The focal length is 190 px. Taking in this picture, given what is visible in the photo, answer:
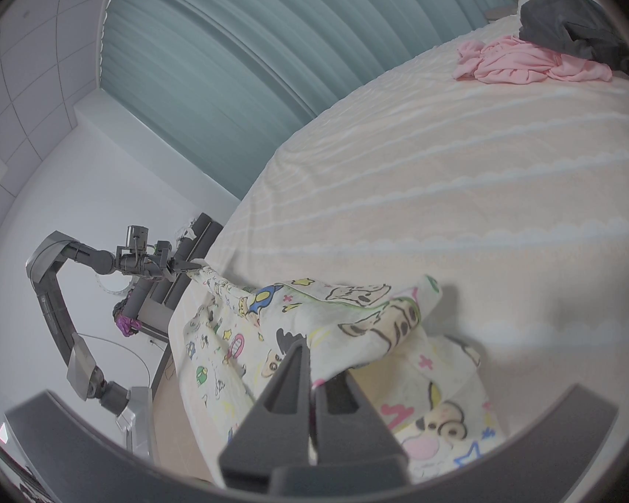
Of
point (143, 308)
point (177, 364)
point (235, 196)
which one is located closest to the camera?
point (177, 364)

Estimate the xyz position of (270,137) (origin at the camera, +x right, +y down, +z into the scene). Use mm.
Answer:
(-383, -998, 1486)

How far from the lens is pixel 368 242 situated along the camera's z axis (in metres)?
0.224

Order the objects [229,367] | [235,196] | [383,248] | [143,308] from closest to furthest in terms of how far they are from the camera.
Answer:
[383,248] < [229,367] < [143,308] < [235,196]

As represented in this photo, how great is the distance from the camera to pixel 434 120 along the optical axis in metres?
0.254

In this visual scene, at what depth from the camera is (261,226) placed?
1.740 feet

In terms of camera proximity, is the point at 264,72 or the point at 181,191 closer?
the point at 264,72

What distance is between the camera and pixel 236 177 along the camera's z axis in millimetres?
2068

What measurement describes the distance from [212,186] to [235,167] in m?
0.526

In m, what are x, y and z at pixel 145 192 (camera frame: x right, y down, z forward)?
(-1.980, -0.666, 1.693)

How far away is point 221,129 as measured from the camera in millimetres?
1495

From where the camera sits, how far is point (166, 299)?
1755 millimetres

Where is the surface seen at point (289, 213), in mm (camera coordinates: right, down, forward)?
(-58, -89, 444)

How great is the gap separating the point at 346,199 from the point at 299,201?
0.170m

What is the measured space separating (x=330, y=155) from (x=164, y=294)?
2.242 metres

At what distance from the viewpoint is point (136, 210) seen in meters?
1.660

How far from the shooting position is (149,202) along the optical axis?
1.739 metres

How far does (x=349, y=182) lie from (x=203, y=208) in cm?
234.6

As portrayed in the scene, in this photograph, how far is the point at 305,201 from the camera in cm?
41.8

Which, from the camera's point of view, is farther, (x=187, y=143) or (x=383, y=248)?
(x=187, y=143)

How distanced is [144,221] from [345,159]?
245.3 cm

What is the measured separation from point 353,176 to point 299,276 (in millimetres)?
205
